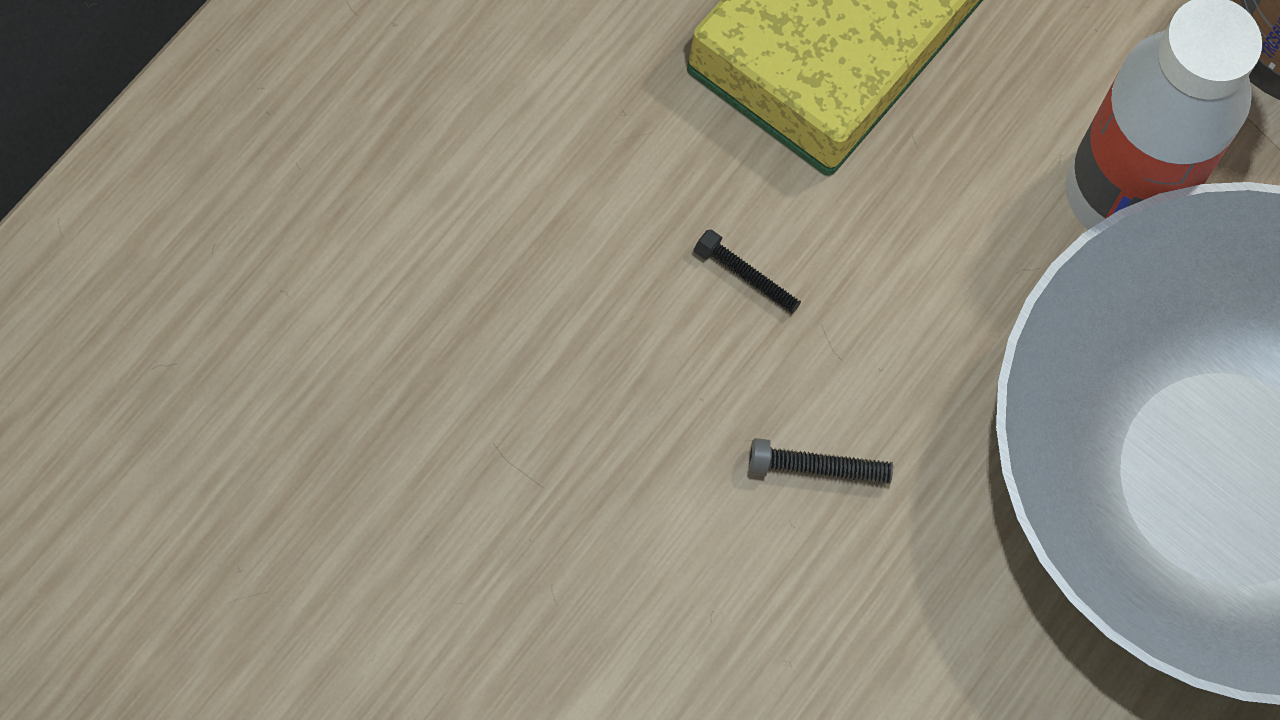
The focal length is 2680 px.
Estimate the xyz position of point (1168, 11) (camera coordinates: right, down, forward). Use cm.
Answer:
(19.4, -12.8, 98.4)

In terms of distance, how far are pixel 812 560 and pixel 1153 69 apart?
19.7 cm

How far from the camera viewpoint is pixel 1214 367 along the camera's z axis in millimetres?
930

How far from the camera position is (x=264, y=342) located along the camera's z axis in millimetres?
912

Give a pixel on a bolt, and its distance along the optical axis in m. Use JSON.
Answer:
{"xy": [815, 463], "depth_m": 0.902}

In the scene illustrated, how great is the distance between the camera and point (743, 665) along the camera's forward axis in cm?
88.5

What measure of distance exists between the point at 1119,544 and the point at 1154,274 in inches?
3.70

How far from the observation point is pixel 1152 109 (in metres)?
0.869

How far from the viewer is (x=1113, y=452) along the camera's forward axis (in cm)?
91.6

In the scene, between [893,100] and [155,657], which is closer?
[155,657]

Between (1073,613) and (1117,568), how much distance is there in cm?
2.1

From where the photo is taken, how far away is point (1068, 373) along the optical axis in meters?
0.911

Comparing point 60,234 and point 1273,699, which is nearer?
point 1273,699

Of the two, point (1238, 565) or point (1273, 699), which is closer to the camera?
point (1273, 699)

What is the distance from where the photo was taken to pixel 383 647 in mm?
878

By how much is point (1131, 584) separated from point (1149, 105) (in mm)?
159

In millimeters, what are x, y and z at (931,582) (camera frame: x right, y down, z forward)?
(98, 75, 900)

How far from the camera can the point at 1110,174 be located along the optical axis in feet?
2.989
